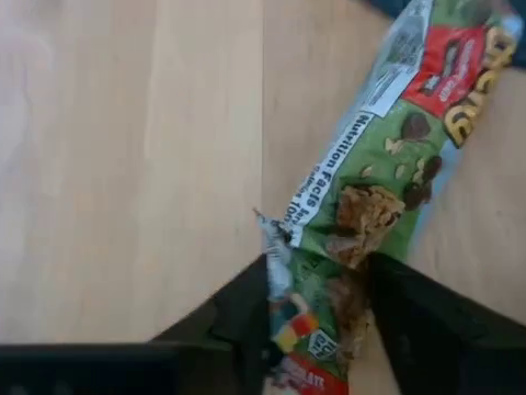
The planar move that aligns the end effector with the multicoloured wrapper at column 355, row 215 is 1 cm right and 2 cm up.
